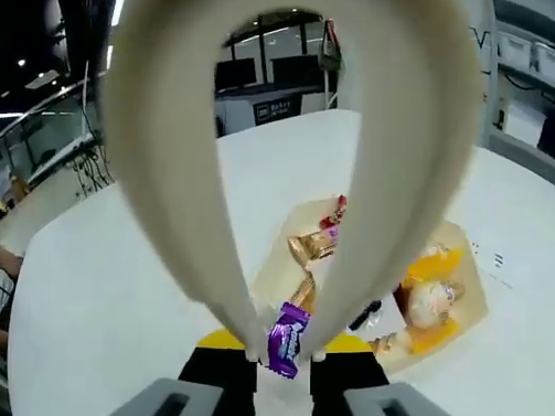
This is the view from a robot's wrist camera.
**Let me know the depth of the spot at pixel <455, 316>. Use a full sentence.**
The camera is separated from the spot at pixel <455, 316> by 13.2 centimeters.

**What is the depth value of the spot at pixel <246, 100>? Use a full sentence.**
The camera sees the spot at pixel <246, 100> at a depth of 198.6 centimeters.

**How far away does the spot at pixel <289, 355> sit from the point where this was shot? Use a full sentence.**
Along the camera's viewing axis, the spot at pixel <289, 355> is 9.9 centimeters out.

